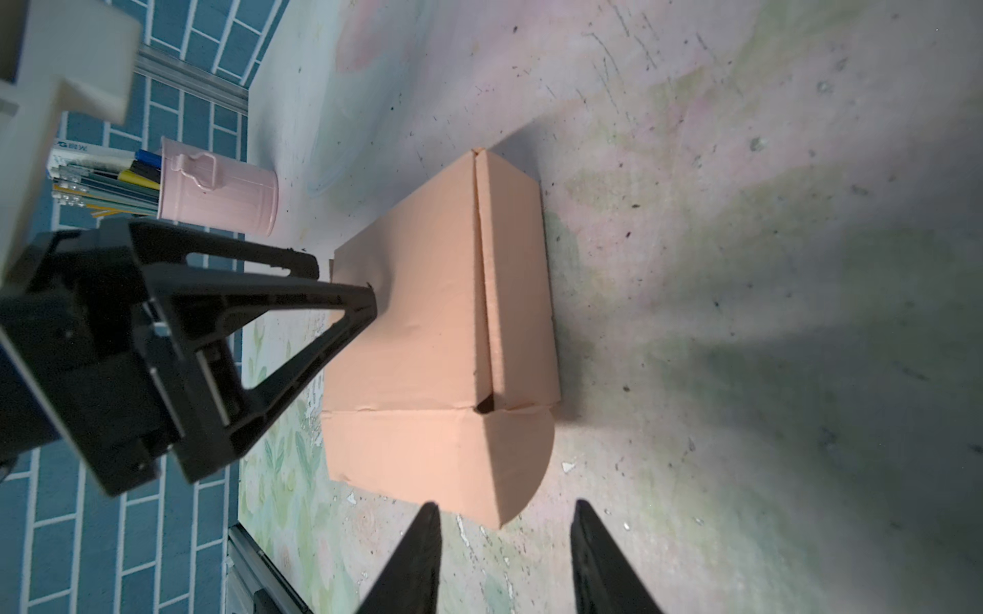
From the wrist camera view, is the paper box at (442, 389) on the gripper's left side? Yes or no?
Yes.

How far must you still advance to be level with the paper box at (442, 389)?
0.034 m.

